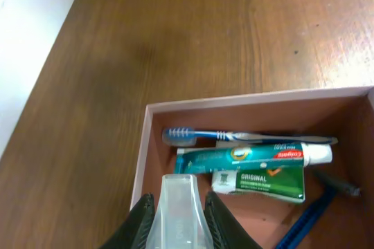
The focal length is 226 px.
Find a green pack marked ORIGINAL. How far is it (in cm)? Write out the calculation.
Position in the image: (258, 183)
Edges: (212, 182), (303, 185)
Size in the image = sqrt((303 - 212)^2 + (185 - 182)^2) = 91 px
Actual size: about 8.6 cm
Depth = focal length * actual size / size in the image = 226 * 8.6 / 91 = 21.4 cm
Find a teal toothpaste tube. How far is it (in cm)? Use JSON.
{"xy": [251, 157], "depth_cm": 21.3}
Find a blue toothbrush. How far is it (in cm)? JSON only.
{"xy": [237, 135], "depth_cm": 24.8}
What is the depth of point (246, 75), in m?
0.318
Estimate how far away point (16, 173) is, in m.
0.343
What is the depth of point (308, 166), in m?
0.235
